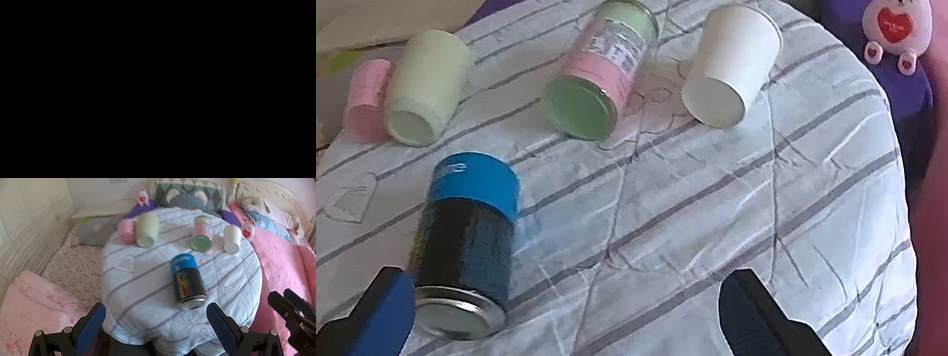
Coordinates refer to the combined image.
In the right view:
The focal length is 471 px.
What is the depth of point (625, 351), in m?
0.24
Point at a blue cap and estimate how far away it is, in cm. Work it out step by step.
Location: (476, 183)
Endpoints: (434, 171), (518, 193)
Apparent size = √((518 − 434)² + (193 − 171)²) = 87 px
True size ≈ 5.9 cm
Depth = focal length × true size / apparent size = 471 × 5.9 / 87 = 31.9 cm
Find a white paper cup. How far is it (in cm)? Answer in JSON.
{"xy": [730, 65], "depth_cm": 32.8}
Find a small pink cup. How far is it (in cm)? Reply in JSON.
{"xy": [367, 99], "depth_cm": 44.6}
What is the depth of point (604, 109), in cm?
36.3
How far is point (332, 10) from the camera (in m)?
1.96
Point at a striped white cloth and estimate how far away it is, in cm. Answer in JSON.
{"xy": [726, 241], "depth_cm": 27.6}
